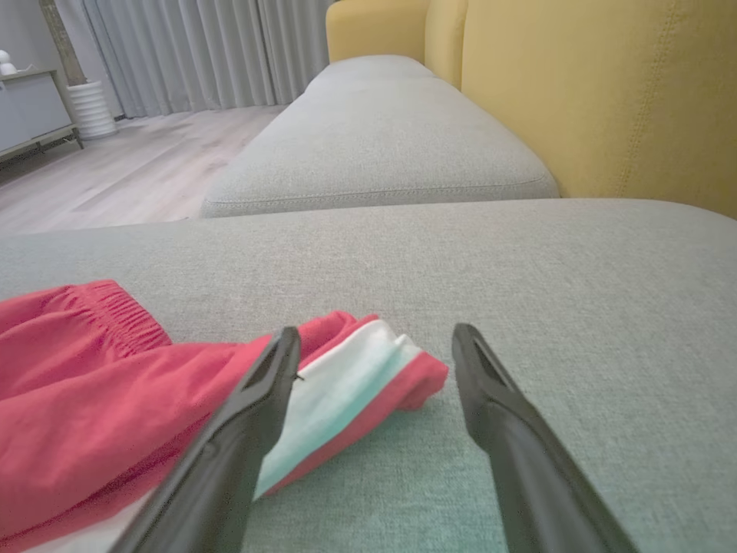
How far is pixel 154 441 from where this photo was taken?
0.401ft

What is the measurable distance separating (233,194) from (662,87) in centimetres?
55.5

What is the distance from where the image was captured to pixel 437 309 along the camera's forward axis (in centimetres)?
22.5

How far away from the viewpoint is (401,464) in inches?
5.79

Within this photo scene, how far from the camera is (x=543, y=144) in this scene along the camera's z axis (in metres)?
0.657

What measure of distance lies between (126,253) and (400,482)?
0.301 metres

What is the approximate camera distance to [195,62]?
10.933 feet

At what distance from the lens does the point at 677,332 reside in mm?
200

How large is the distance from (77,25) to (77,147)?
114.9 cm

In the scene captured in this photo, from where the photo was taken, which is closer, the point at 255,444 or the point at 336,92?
the point at 255,444

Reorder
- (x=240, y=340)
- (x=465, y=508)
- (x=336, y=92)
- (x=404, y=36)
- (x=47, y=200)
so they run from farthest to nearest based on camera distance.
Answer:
(x=404, y=36)
(x=47, y=200)
(x=336, y=92)
(x=240, y=340)
(x=465, y=508)

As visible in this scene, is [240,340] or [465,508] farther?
[240,340]

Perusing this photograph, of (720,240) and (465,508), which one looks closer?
(465,508)

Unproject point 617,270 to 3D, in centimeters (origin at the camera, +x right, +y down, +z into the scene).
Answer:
(16.8, -0.4, 25.3)

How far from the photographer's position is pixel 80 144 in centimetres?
260.4

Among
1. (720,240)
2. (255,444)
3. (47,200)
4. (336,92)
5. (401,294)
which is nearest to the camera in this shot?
(255,444)

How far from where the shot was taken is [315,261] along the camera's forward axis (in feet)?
0.919

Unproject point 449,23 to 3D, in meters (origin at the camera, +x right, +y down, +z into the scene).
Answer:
(0.308, -0.962, 1.500)

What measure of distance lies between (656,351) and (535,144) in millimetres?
589

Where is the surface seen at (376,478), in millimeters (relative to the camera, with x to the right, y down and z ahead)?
(3, 80, 143)

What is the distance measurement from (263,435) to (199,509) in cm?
2.2

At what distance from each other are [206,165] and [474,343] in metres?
2.141

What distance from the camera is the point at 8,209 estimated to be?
1686 mm
